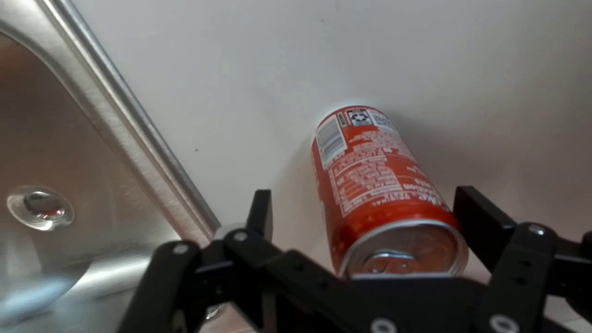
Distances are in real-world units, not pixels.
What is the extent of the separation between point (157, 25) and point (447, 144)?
20.0cm

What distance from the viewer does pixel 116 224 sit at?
38.5 centimetres

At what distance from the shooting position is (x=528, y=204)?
0.905 ft

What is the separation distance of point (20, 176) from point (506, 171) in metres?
0.45

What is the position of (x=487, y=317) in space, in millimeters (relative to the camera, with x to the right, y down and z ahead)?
(39, 33, 71)

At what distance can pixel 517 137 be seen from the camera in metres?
0.24

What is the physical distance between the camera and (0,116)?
0.30 meters

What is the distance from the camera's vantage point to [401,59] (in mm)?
202

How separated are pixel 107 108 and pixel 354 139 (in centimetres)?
15.2

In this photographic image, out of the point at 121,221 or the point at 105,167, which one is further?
the point at 121,221

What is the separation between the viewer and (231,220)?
269 mm

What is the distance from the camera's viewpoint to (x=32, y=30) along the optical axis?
0.589 feet

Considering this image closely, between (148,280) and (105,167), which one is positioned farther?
(105,167)

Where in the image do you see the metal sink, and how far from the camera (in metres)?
(138, 134), 0.218 metres

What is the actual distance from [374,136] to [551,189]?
180 mm

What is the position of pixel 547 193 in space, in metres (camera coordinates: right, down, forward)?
(0.199, 0.025, 0.270)

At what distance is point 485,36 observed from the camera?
19.7cm

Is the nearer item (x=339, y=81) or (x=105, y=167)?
(x=339, y=81)
